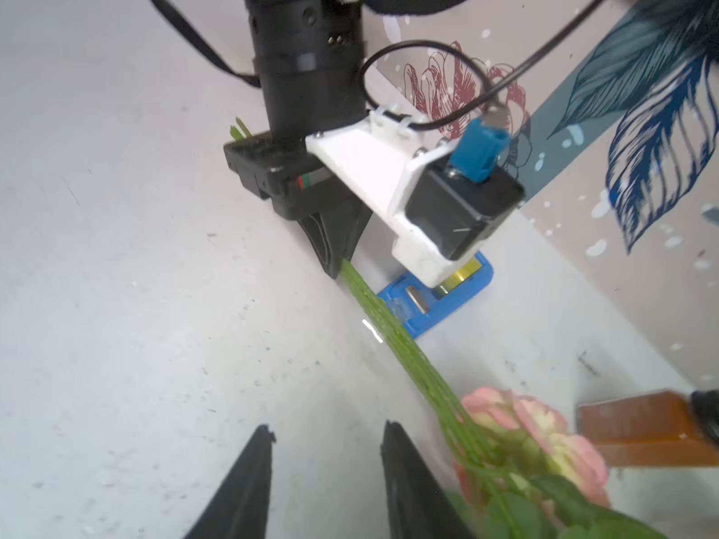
Let me know the depth of the blooms at (530, 428). -> It's 19.1 cm away.
I'd like the distance from the camera to the spot at pixel (503, 45). -> The spot at pixel (503, 45) sits about 46.3 cm away.
What is the depth value of the spot at pixel (607, 21)? -> The depth is 39.6 cm.
I want the one farther from the camera, the spot at pixel (52, 167) or the spot at pixel (609, 442). -> The spot at pixel (609, 442) is deeper.
Camera-to-spot at pixel (280, 412) range? -> The depth is 21.3 cm.
Looking at this photo, what's the depth of the spot at pixel (297, 339)? -> The spot at pixel (297, 339) sits about 24.3 cm away.
Tell me how far it is between the blooms at (530, 428) and the spot at pixel (607, 21). -> Close to 46.7 cm.
